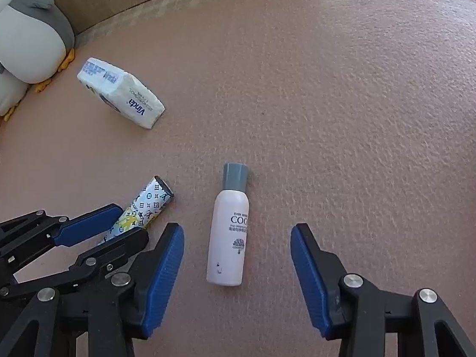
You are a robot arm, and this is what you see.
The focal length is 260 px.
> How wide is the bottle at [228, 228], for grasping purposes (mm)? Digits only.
21
